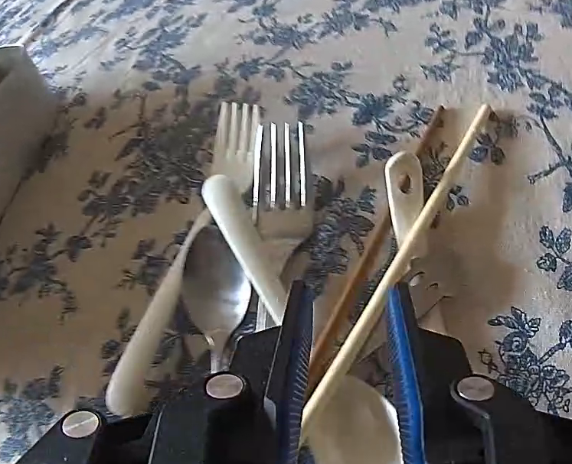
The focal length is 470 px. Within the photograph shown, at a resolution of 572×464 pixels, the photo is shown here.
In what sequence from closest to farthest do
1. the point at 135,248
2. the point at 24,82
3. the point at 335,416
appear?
the point at 335,416
the point at 135,248
the point at 24,82

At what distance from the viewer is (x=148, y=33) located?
326 mm

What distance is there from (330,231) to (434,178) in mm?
52

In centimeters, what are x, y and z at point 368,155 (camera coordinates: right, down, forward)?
(3.8, -3.5, 21.5)

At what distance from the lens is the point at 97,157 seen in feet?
0.85

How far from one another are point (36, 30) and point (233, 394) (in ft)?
1.49

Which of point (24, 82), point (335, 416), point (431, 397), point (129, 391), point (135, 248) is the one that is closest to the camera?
point (431, 397)

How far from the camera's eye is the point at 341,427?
14.8cm

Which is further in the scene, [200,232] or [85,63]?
[85,63]

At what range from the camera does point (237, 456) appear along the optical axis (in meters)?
0.07

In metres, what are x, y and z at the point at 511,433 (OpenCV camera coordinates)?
(0.035, 0.034, 0.066)

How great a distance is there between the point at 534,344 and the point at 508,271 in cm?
3.2

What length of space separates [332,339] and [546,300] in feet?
0.27

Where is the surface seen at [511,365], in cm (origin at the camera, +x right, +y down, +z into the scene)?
(7.8, 5.0, 15.0)

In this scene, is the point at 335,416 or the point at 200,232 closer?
the point at 335,416

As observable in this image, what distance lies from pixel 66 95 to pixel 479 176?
0.922ft

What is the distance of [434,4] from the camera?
0.27 meters

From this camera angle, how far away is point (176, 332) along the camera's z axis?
190 millimetres

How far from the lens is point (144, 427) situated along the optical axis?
0.266 feet

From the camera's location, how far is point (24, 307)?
0.21 metres

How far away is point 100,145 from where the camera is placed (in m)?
0.27

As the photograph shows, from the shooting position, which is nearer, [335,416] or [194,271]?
[335,416]

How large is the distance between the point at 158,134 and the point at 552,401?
232 mm
